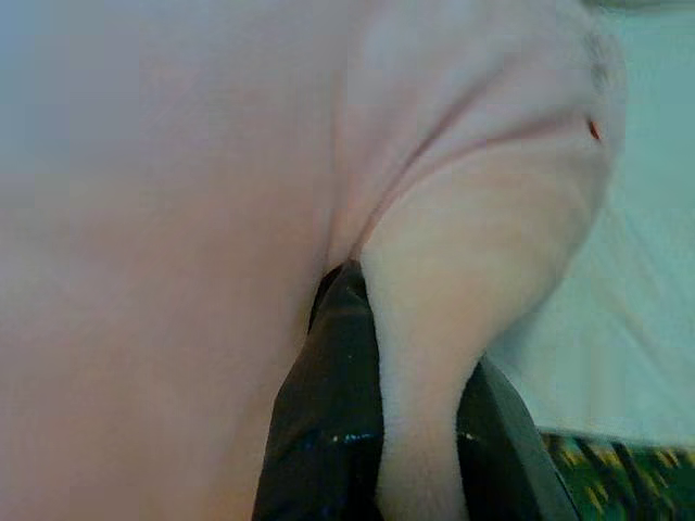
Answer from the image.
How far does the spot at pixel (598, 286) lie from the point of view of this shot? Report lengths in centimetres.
28.8 centimetres
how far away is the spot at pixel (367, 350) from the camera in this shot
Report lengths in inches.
2.5 inches
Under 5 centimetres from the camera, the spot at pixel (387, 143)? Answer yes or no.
no
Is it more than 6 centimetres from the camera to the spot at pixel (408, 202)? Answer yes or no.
yes
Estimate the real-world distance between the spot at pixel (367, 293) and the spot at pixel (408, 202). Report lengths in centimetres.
2.7 centimetres
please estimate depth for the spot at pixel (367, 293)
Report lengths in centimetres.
7.2 centimetres
